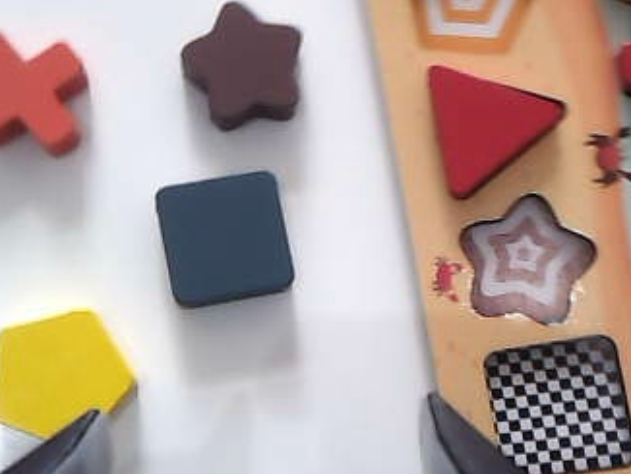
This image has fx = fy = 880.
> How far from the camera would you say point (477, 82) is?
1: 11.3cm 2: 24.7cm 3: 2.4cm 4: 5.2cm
2: 24.7cm
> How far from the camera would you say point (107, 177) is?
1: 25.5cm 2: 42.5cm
1: 25.5cm
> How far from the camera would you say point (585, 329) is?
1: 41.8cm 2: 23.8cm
2: 23.8cm
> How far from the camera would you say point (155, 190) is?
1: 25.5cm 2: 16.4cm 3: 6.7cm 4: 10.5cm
1: 25.5cm
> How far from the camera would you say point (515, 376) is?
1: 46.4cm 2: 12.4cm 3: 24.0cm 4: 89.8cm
3: 24.0cm
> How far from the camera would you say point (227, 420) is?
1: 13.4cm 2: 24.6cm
2: 24.6cm
